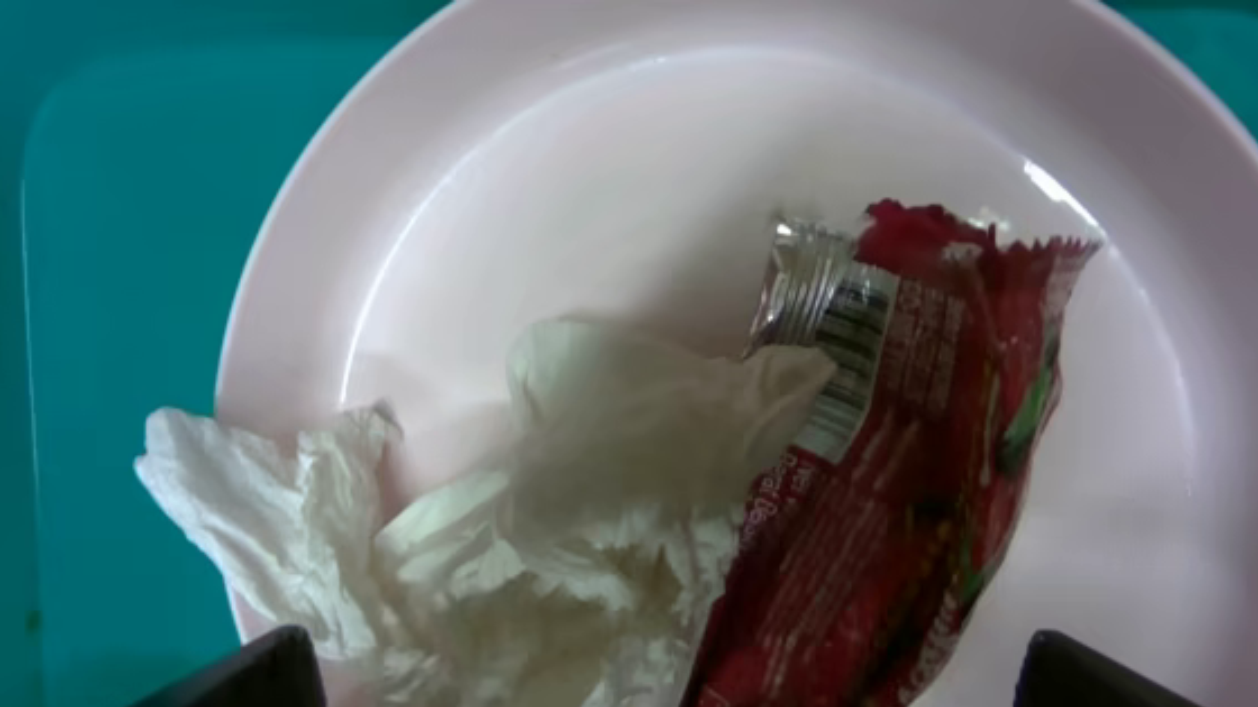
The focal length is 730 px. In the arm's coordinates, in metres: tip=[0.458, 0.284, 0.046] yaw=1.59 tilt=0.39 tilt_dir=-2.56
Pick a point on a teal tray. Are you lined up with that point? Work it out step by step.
Teal tray: pixel (144, 115)
Spot straight below the gripper: (693, 608)
Offset right in the picture ≈ -0.129 m
Offset up in the picture ≈ 0.090 m
Picture right, in the arm's axes = (cos(yaw), sin(yaw)) = (cos(1.59), sin(1.59)) = (-0.019, 1.000)
Picture up, in the arm's axes = (-sin(yaw), cos(yaw)) = (-1.000, -0.019)
Move = offset right · picture right + offset up · picture up = -0.129 · (-0.019, 1.000) + 0.090 · (-1.000, -0.019) = (-0.088, -0.131) m
Goal = tip + move = (0.458, 0.284) + (-0.088, -0.131) = (0.370, 0.153) m
Distance to move = √((-0.088)² + (-0.131)²) = 0.158 m
Lined up (within 0.02 m)? 0.158 ≥ 0.02, so no
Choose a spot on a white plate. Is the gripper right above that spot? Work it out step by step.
White plate: pixel (549, 171)
Spot straight below the gripper: (693, 608)
Offset right in the picture ≈ -0.032 m
Offset up in the picture ≈ 0.073 m
Picture right, in the arm's axes = (cos(yaw), sin(yaw)) = (cos(1.59), sin(1.59)) = (-0.019, 1.000)
Picture up, in the arm's axes = (-sin(yaw), cos(yaw)) = (-1.000, -0.019)
Move = offset right · picture right + offset up · picture up = -0.032 · (-0.019, 1.000) + 0.073 · (-1.000, -0.019) = (-0.072, -0.033) m
Goal = tip + move = (0.458, 0.284) + (-0.072, -0.033) = (0.386, 0.251) m
Distance to move = √((-0.072)² + (-0.033)²) = 0.079 m
Lined up (within 0.02 m)? 0.079 ≥ 0.02, so no
